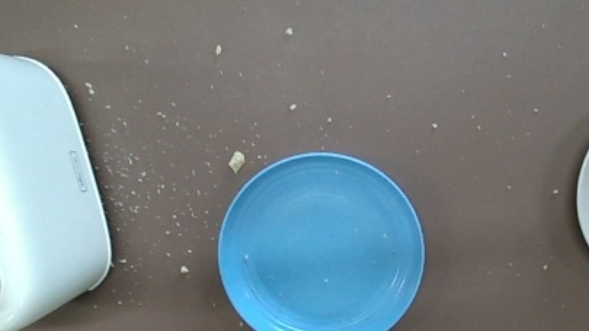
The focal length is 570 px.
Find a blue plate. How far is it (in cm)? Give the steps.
Position in the image: (319, 241)
Opposite edges: (249, 181), (392, 324)
Apparent size = √((392 - 249)² + (324 - 181)²) = 202 px
True size ≈ 19.6 cm
Depth = focal length · true size / apparent size = 570 · 19.6 / 202 = 55.3 cm
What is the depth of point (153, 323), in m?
0.578
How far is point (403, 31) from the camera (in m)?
0.524
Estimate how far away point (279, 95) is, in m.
0.535
